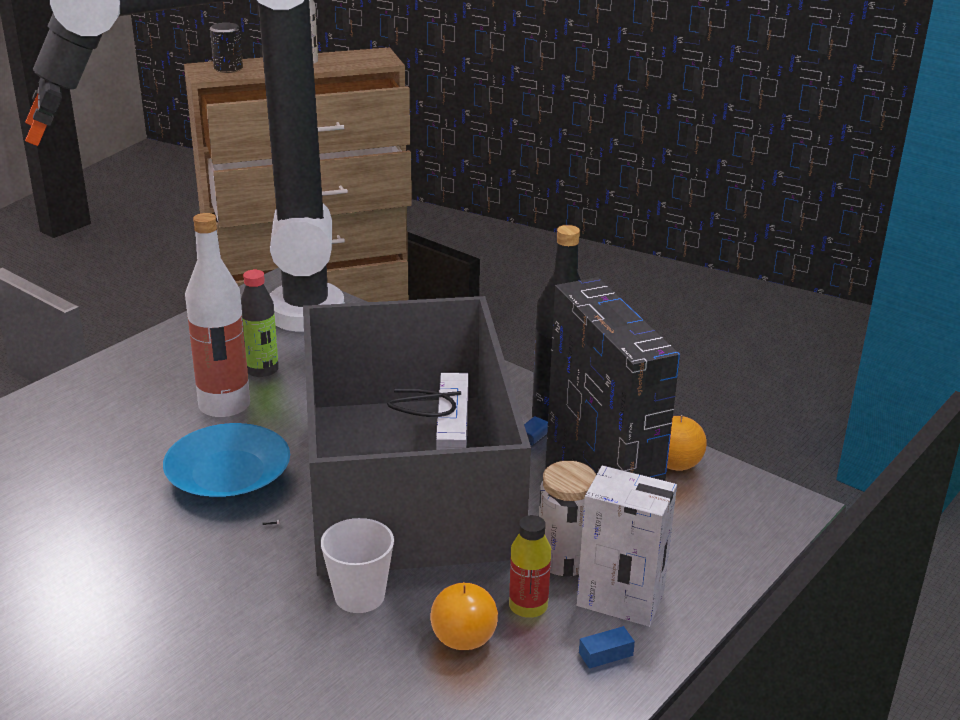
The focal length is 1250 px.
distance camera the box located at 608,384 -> About 149 centimeters
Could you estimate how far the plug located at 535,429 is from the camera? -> About 178 centimeters
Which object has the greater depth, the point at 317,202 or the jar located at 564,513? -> The point at 317,202
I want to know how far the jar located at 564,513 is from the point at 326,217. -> About 76 centimeters
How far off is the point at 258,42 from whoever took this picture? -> About 463 centimeters
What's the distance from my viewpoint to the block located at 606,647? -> About 141 centimeters
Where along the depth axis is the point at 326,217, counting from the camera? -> About 202 centimeters
